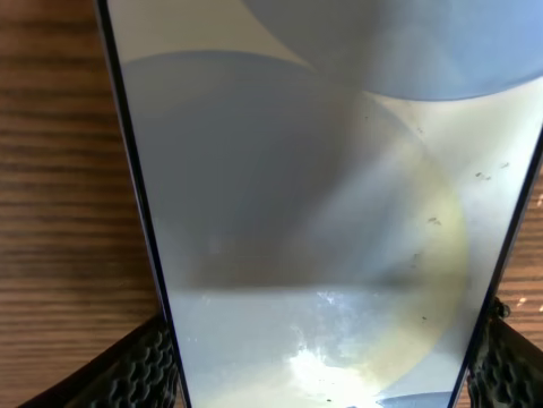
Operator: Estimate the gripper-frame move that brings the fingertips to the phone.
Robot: Right: 0.6 centimeters / up: 5.6 centimeters / back: 0.5 centimeters
